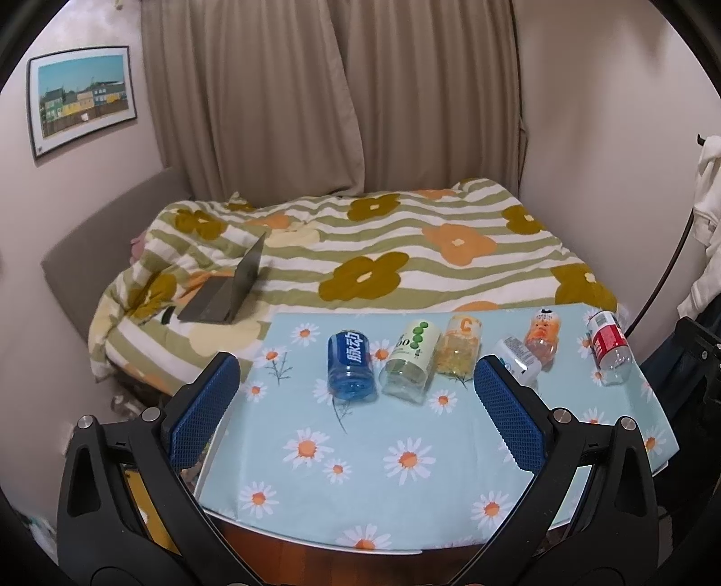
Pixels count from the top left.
How far away from the viewer does the spot at pixel (443, 89) sit? Answer in feet.
4.1
What's the range from the camera to the spot at pixel (423, 184)? Answer in feet.
5.2
Give an estimate of the distance between the spot at pixel (495, 480) and the spot at pixel (486, 124). Answer in feet.
5.6
How far does the spot at pixel (423, 184) sit from the spot at pixel (401, 329)? Answer in feet.
4.4
how far away is the spot at pixel (330, 226) from the camera in this shot
Answer in feet.
4.1
Looking at this photo, is the spot at pixel (561, 205) or the spot at pixel (486, 124) farther from where the picture was taken?
spot at pixel (486, 124)
I'd like to know which is nearer the camera: the spot at pixel (495, 480) or the spot at pixel (401, 329).
spot at pixel (495, 480)
